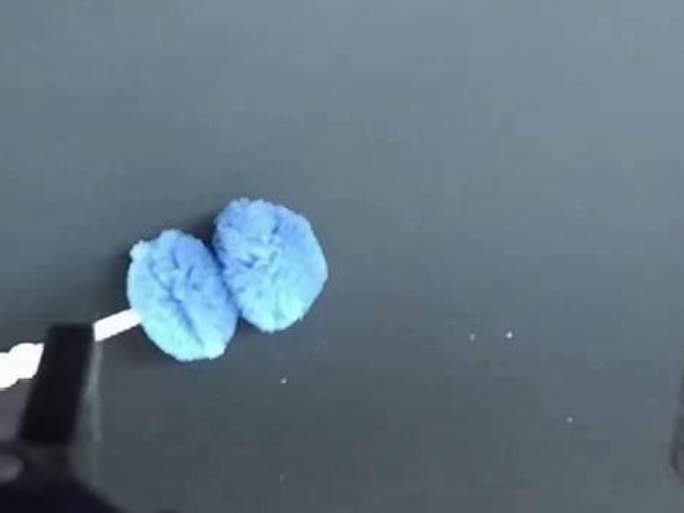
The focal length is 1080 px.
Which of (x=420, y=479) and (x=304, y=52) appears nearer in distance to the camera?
(x=304, y=52)

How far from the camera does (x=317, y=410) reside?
1.847 feet

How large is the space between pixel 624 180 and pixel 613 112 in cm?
3.6

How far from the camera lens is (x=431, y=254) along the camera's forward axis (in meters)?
0.563

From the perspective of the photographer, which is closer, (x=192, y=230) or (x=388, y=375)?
(x=192, y=230)

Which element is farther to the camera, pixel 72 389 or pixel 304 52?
pixel 304 52

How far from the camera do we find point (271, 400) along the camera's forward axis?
55.5 cm

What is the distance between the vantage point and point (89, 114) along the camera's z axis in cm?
50.6

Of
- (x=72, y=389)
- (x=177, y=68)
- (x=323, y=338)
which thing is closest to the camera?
(x=72, y=389)

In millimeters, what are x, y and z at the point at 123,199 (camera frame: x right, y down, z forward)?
(-107, -28, 517)

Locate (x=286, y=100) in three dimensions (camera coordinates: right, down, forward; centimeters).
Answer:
(-2.8, -7.6, 53.0)

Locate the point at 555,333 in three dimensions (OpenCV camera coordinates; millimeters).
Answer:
(109, 40, 589)

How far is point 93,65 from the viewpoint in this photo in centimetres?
50.3

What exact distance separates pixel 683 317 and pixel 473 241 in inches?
4.93

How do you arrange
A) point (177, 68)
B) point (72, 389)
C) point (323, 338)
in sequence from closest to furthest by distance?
point (72, 389) < point (177, 68) < point (323, 338)

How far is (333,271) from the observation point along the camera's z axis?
552 millimetres

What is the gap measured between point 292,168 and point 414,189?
0.210 feet

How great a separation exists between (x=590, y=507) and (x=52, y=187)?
13.26 inches

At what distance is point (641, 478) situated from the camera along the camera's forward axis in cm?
61.7

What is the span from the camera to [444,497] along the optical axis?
0.589m

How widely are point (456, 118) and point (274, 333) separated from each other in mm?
141

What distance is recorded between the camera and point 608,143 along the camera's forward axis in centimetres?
57.7

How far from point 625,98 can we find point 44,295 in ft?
1.016
